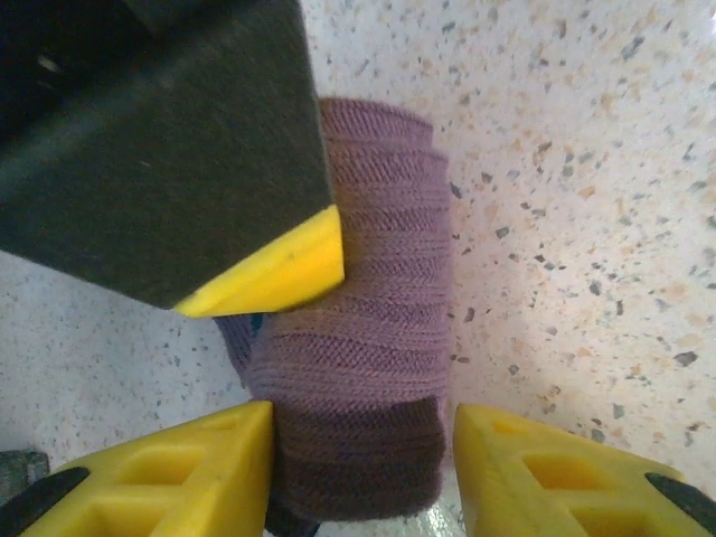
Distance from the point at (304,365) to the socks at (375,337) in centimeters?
1.5 centimeters
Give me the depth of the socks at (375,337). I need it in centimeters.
8.6 centimeters
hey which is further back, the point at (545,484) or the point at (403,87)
the point at (403,87)
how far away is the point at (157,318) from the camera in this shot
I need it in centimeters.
18.9 centimeters
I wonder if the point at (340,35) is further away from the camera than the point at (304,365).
yes
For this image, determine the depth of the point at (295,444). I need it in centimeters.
8.7 centimeters
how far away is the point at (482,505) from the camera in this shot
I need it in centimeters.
7.1 centimeters
